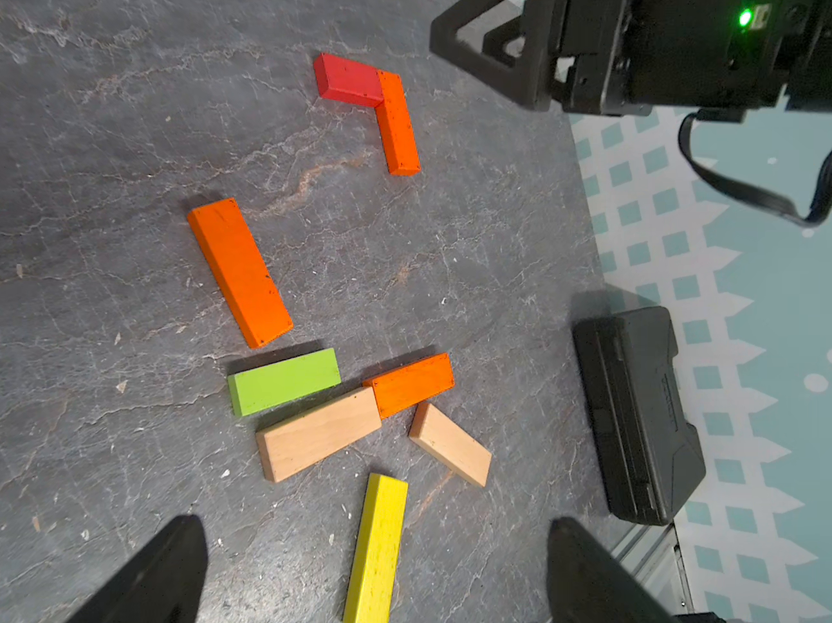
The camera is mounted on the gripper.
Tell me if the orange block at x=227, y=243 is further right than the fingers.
no
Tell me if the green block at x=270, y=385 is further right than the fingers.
no
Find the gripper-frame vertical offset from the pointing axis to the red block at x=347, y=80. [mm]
up by 77
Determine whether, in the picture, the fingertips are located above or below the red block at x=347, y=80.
below
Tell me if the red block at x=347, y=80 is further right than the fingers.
no
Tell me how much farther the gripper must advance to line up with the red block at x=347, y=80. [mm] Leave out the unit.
341
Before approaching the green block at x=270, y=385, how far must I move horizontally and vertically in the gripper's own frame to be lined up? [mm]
left by 64, down by 82
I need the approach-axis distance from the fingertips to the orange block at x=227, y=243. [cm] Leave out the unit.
19.3
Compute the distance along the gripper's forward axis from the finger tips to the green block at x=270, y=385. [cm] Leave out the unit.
15.9
